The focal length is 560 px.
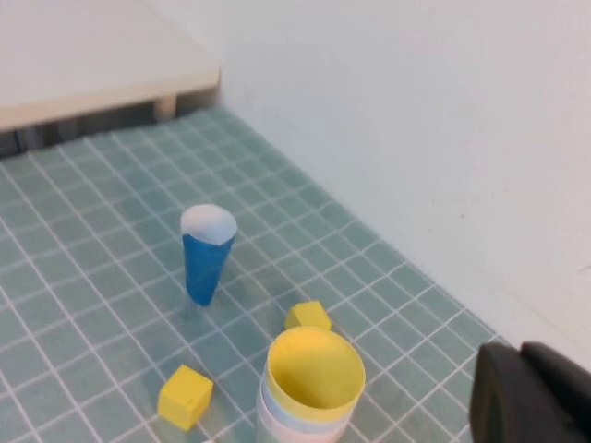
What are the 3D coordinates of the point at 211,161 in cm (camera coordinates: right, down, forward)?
(-11.8, -10.4, 84.8)

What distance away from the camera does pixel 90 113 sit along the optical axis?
858 mm

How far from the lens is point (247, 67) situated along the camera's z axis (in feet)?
2.95

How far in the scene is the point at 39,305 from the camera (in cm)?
59.5

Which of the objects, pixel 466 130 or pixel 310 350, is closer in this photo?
pixel 310 350

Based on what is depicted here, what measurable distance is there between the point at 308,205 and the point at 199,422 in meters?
0.38

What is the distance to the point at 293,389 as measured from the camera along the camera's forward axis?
18.11 inches

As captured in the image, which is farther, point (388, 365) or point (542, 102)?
point (388, 365)

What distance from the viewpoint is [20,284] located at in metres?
0.61

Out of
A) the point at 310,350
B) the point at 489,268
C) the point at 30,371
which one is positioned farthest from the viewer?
the point at 489,268

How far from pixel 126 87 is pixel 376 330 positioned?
0.52 metres

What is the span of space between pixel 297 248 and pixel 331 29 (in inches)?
11.64

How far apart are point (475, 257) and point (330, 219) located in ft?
0.68

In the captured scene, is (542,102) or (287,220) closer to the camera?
(542,102)

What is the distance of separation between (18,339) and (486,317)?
543 mm

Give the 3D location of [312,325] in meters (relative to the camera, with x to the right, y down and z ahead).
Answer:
(0.026, 0.104, 0.599)

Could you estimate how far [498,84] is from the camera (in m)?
0.60

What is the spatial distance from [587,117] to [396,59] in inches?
9.16

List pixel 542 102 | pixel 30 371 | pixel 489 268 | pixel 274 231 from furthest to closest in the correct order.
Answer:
pixel 274 231 → pixel 489 268 → pixel 542 102 → pixel 30 371

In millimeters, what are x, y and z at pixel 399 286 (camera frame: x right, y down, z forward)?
(144, 75, 726)

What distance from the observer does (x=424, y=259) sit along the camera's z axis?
757mm

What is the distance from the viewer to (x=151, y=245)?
2.276 feet

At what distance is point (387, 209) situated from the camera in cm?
77.6
